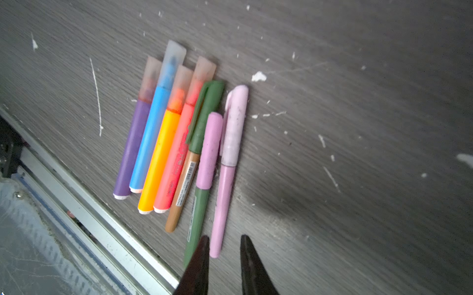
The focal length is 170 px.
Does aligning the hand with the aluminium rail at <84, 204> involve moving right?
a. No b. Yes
a
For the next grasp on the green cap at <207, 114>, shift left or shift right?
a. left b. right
a
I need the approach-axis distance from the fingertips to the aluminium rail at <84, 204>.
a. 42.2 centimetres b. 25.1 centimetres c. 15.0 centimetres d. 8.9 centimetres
d
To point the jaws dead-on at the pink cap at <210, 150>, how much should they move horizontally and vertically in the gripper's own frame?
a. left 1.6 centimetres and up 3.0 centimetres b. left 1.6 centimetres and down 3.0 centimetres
a
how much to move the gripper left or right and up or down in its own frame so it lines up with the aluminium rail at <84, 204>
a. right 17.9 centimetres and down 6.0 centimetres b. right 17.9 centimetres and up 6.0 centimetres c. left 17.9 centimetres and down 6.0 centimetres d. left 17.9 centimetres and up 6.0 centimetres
c
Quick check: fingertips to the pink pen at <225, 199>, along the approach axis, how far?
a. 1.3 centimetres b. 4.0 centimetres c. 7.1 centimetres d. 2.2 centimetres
b
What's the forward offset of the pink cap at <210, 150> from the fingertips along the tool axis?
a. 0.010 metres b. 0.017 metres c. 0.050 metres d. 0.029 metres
c
